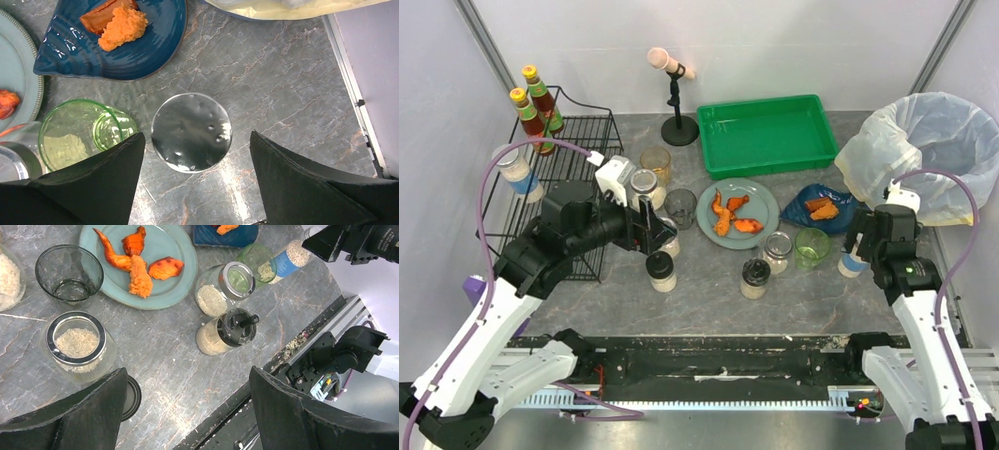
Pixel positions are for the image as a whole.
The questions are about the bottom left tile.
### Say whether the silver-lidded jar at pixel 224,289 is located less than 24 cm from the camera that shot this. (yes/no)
no

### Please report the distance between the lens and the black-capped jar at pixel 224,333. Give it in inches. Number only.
15.2

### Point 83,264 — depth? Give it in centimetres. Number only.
35.8

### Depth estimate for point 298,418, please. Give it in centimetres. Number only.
8.5

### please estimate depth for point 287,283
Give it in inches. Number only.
24.7

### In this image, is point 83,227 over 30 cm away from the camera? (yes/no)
yes

